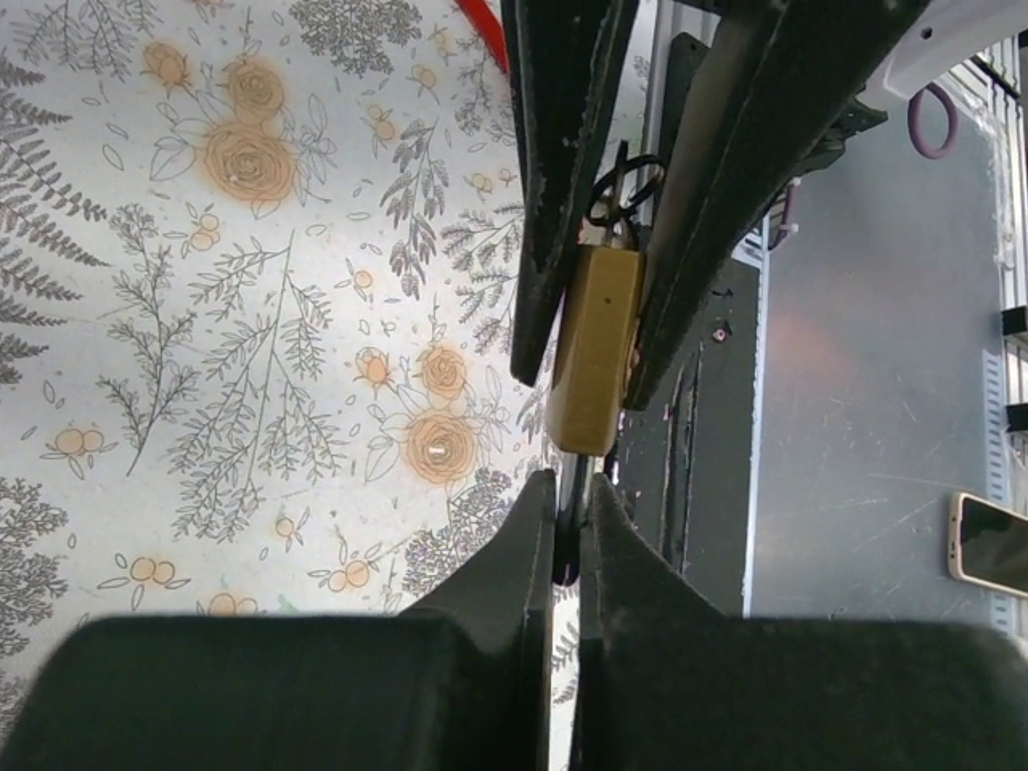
- How wide is the rectangular brass padlock at (603, 297), so I know how far to open the claw?
- 1.1cm
- how big is the rectangular brass padlock at (603, 297) lengthwise
- 3.2cm
